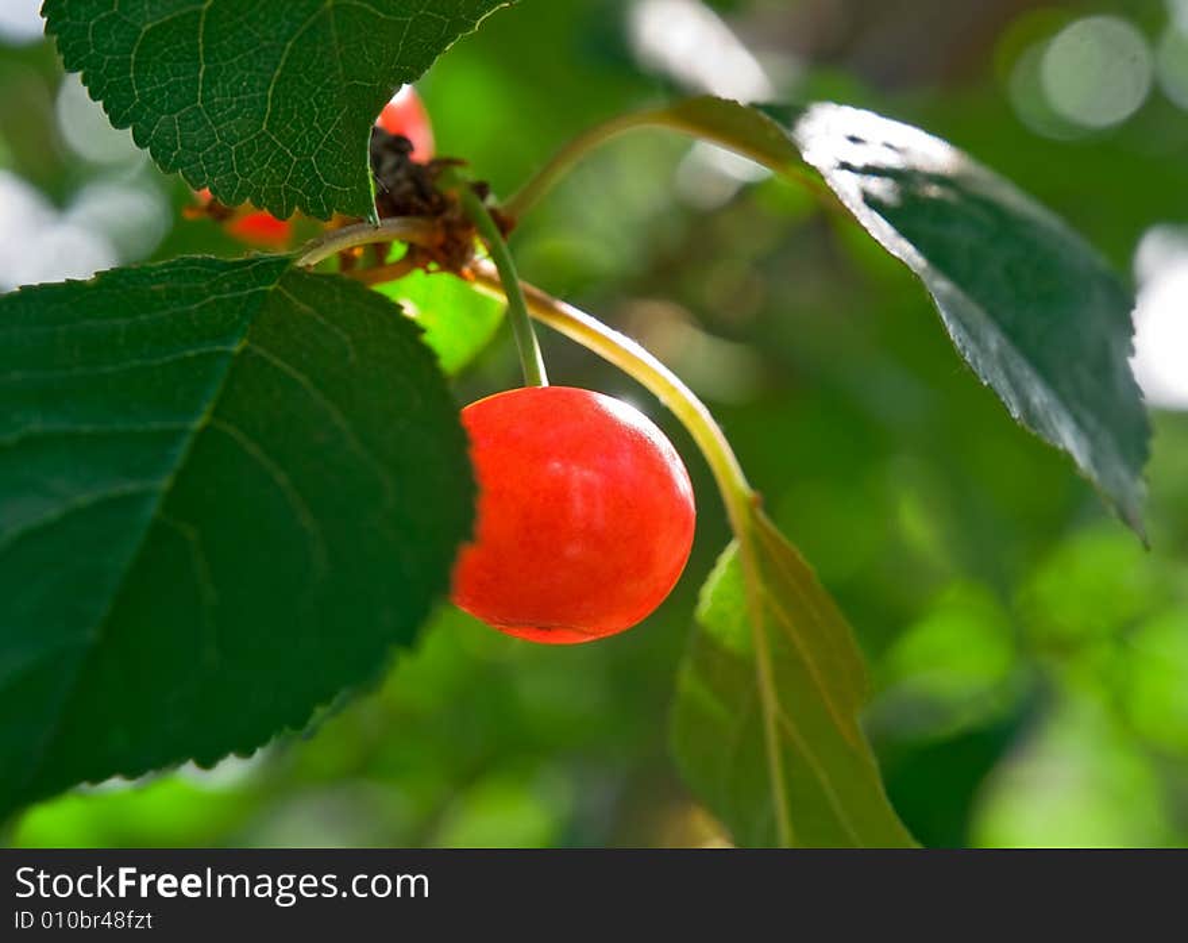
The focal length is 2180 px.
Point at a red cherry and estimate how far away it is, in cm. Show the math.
Position in the image: (571, 516)
Endpoints: (571, 389), (571, 641)
Size in the image = 641 - 389 = 252 px
Real size ~ 1.6 cm
Distance from the camera = focal length * real size / size in the image = 2180 * 1.6 / 252 = 13.8 cm
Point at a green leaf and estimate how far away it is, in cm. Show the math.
Position in the image: (976, 272)
Endpoints: (685, 102), (1146, 430)
Size in the image = sqrt((1146 - 685)**2 + (430 - 102)**2) = 566 px
Real size ~ 4.0 cm
Distance from the camera = focal length * real size / size in the image = 2180 * 4.0 / 566 = 15.4 cm
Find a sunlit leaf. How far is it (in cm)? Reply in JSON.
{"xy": [447, 315], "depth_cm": 17.8}
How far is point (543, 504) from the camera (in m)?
0.14
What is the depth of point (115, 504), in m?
0.12
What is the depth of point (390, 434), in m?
0.13
